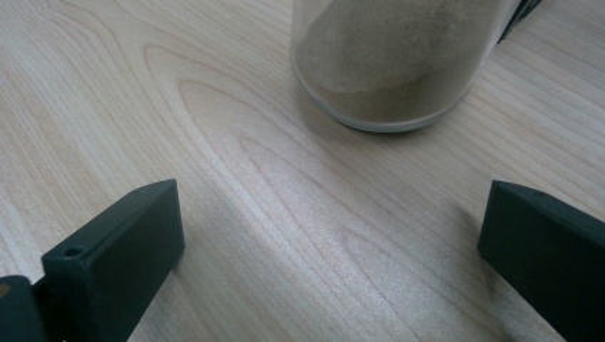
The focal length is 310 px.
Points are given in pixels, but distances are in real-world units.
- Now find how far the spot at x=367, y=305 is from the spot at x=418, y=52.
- 80mm
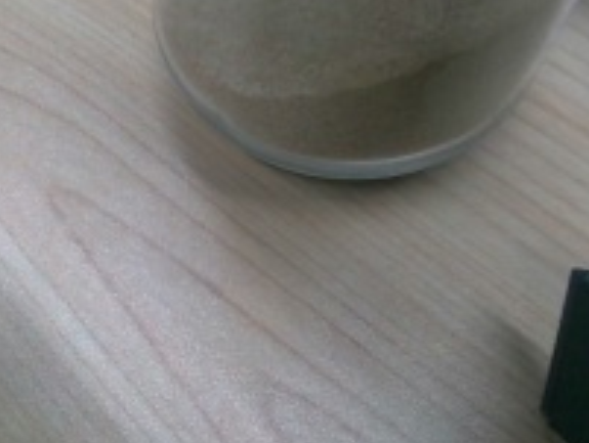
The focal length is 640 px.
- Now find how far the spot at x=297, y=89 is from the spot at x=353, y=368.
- 48mm
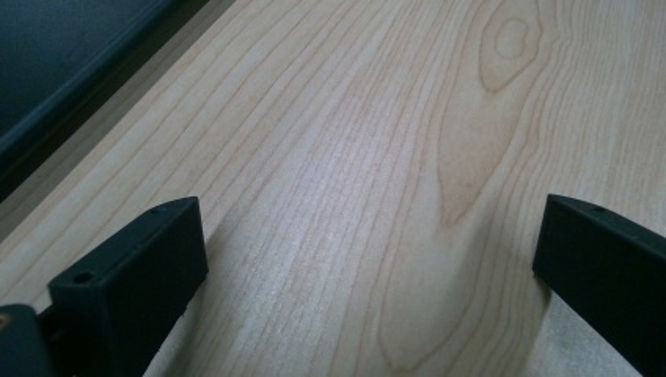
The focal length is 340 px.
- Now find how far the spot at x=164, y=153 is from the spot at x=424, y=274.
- 77mm
